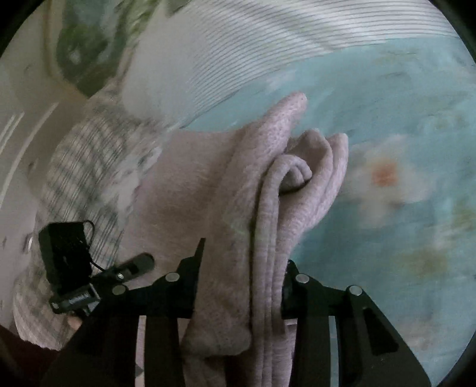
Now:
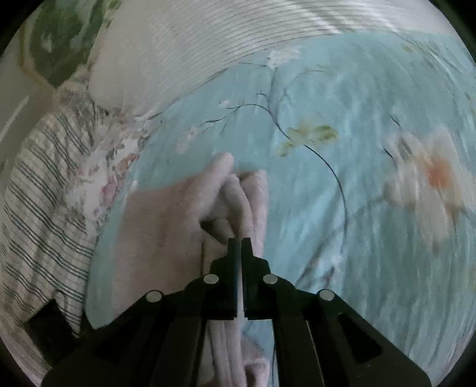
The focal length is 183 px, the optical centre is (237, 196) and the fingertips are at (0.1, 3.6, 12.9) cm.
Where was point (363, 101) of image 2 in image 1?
[336, 116]
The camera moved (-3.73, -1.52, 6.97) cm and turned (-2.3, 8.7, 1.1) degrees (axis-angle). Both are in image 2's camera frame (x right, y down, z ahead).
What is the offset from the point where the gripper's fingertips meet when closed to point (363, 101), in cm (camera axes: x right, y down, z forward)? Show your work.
Same point in image 1: (336, 116)
Lens distortion: too large to triangulate
Depth: about 13.7 cm
Right of the camera: about 13.1 cm
Down from the camera: about -9.7 cm
Offset = (right, down, depth) - fingertips = (13.1, -9.7, 13.7) - (0.1, 3.6, 12.9) = (13.0, -13.3, 0.8) cm
Would the fingertips close on that exact spot? no
